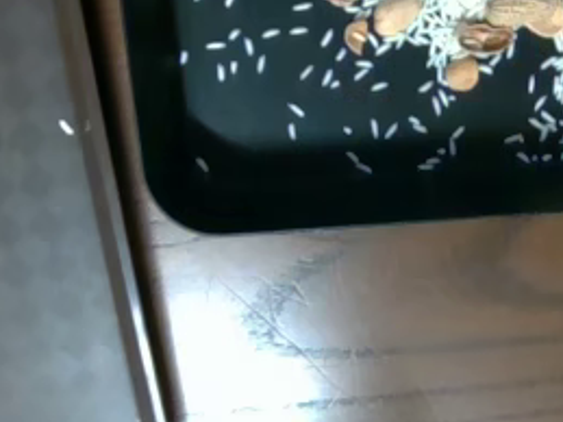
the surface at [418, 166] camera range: 27.8 cm
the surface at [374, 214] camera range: 26.0 cm
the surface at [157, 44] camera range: 26.2 cm
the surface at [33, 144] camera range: 28.2 cm
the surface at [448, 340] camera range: 30.0 cm
